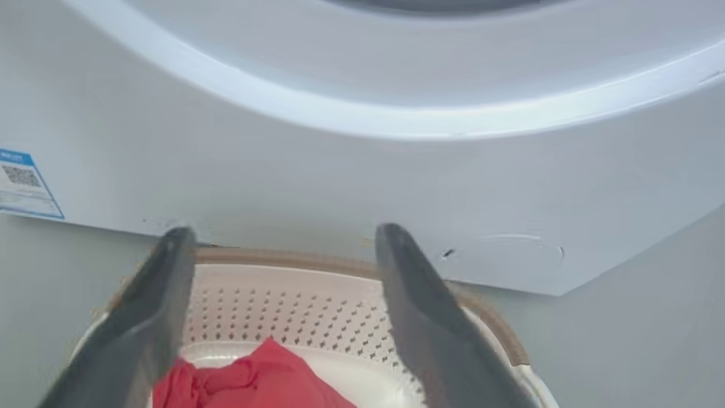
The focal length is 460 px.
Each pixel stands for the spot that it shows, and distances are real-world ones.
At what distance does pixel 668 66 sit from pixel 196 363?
424 millimetres

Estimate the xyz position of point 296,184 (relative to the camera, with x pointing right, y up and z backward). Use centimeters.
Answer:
(-5.4, 1.5, -37.0)

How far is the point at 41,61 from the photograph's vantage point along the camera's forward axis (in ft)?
0.86

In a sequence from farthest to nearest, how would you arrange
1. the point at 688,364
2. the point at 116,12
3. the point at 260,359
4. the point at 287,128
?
the point at 688,364 → the point at 260,359 → the point at 287,128 → the point at 116,12

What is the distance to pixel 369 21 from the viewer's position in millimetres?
271

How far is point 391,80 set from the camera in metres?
0.31

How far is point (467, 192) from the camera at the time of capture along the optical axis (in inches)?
14.80

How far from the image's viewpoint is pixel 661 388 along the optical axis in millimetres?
553

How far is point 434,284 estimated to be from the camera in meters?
0.09

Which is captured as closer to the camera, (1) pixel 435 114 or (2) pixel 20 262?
(1) pixel 435 114

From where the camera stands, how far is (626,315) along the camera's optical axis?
0.60 metres

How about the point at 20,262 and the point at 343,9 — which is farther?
the point at 20,262

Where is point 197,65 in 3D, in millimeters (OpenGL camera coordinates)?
(-104, 88, -281)

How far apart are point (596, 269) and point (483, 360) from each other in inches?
18.45

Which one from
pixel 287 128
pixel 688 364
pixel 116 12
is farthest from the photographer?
pixel 688 364

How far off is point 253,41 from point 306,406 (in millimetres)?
279

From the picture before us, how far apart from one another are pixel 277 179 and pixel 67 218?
0.789ft

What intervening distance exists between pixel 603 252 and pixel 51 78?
47.8 cm

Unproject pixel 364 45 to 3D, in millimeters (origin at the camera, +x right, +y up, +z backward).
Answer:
(0, 96, -284)

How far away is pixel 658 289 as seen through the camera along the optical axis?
62.9 centimetres

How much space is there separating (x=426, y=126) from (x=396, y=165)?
1.53 inches

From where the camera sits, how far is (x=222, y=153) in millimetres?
337

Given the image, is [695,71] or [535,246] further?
[535,246]
